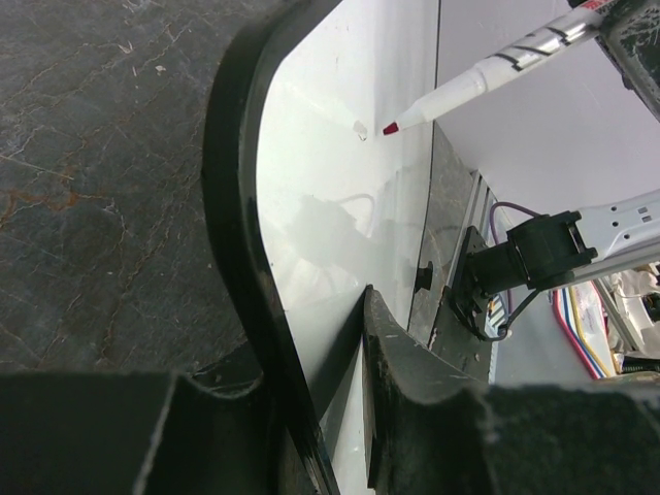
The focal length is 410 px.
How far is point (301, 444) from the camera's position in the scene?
0.09 metres

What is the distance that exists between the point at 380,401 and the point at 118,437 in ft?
0.18

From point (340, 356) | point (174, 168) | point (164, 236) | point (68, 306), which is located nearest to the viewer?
point (340, 356)

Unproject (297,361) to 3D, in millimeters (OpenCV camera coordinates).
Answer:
(-8, 23, 83)

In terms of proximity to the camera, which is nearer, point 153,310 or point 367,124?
point 367,124

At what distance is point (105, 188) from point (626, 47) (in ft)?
0.83

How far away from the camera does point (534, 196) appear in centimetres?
80.7

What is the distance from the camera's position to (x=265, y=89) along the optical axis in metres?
0.07

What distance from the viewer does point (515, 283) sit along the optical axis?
1.723ft

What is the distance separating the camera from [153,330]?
0.740ft

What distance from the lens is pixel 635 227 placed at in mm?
430

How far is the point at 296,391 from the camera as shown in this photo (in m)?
0.08

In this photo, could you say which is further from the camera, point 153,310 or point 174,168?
point 174,168

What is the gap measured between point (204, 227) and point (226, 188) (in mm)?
225

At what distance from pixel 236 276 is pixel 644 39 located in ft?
0.47

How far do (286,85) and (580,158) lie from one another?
2.649 ft

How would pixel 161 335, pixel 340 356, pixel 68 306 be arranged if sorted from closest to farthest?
pixel 340 356, pixel 68 306, pixel 161 335

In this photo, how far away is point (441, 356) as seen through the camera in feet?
1.45

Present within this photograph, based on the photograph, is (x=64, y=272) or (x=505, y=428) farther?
(x=64, y=272)

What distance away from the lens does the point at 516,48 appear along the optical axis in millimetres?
127

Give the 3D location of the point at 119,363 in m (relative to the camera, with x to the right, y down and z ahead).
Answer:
(-0.112, 0.059, 0.207)

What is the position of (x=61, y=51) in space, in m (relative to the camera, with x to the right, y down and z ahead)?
(-0.169, -0.121, 0.245)

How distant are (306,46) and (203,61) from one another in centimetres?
29.1
